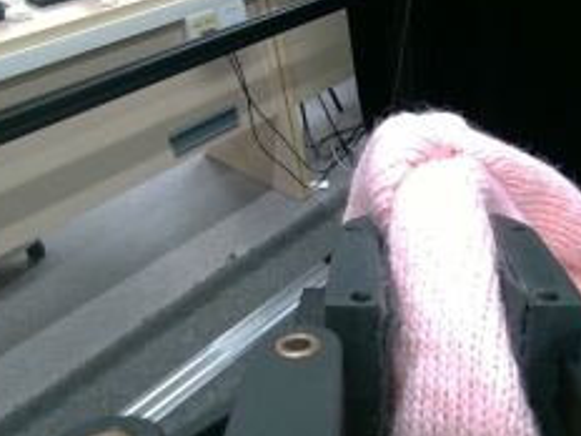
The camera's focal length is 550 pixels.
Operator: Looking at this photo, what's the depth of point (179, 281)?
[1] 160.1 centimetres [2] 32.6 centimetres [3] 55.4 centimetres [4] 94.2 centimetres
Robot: [1]
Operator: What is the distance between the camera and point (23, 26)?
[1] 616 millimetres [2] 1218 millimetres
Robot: [2]
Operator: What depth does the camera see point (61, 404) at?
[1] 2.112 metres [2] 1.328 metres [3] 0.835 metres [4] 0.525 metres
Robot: [2]
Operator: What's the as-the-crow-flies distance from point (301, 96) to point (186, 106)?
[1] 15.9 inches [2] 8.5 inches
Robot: [1]
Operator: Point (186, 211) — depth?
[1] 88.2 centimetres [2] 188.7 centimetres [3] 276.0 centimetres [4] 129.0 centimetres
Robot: [2]
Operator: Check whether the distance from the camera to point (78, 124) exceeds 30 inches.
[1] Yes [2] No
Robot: [1]
